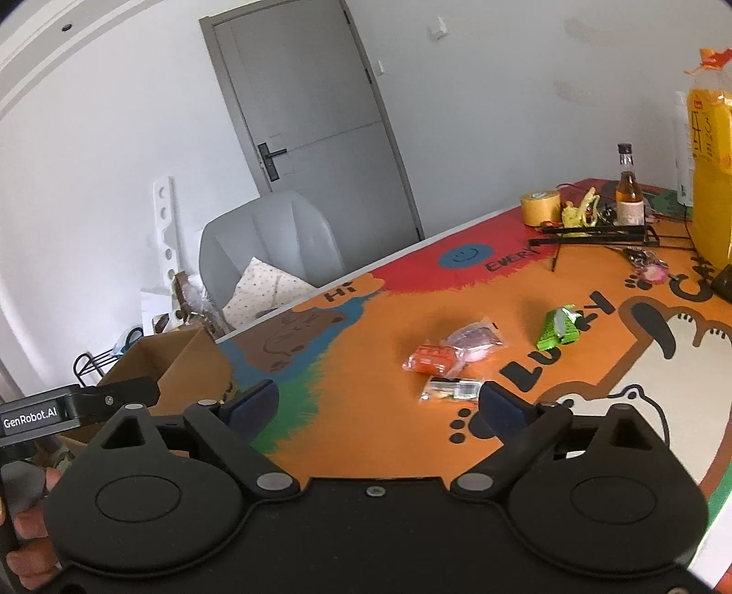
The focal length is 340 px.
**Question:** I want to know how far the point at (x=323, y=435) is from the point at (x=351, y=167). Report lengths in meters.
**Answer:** 1.856 meters or so.

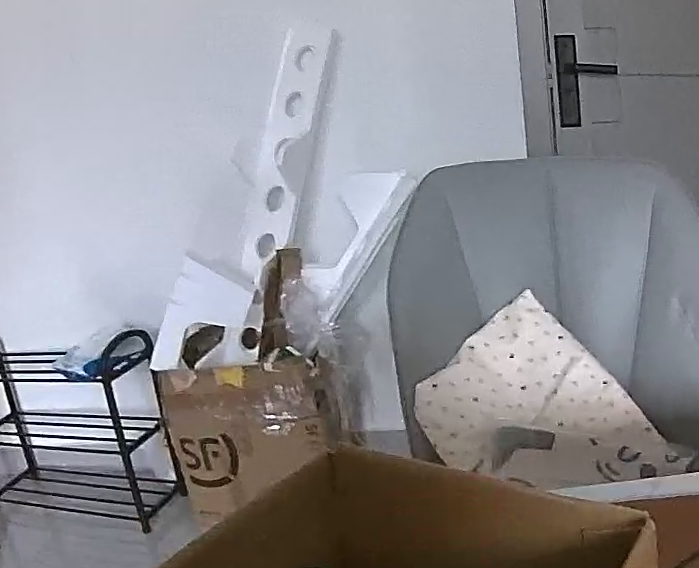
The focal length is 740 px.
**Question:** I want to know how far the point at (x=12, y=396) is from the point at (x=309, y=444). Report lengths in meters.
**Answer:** 1.030 meters or so.

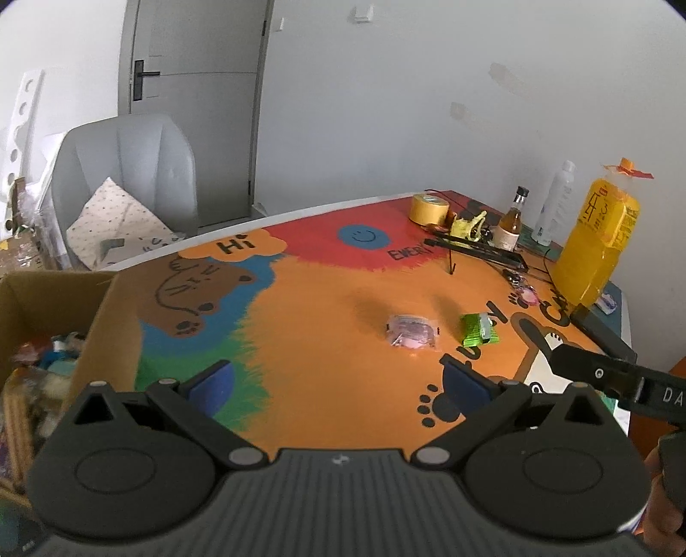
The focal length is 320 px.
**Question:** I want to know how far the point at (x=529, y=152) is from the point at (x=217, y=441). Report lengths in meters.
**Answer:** 0.990 meters or so.

